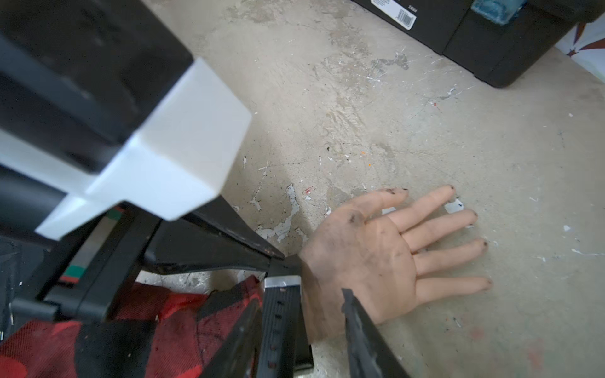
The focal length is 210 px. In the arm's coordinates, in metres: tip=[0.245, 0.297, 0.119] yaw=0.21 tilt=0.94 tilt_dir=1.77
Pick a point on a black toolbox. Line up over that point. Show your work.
Black toolbox: pixel (496, 49)
Spot straight below the gripper: (301, 308)
Error right in the picture ~ 0.248 m
Error up in the picture ~ 0.274 m
Picture right, in the arm's axes = (cos(yaw), sin(yaw)) = (cos(0.21), sin(0.21)) = (0.978, 0.208)
Picture up, in the arm's axes = (-sin(yaw), cos(yaw)) = (-0.208, 0.978)
Move = error right * picture right + error up * picture up = 0.248 * (0.978, 0.208) + 0.274 * (-0.208, 0.978) = (0.186, 0.320) m
Goal = tip + move = (0.245, 0.297) + (0.186, 0.320) = (0.431, 0.617) m
Distance to move = sqrt(0.186**2 + 0.320**2) = 0.370 m
Lined up before moving (within 0.02 m)? 0.370 >= 0.02, so no
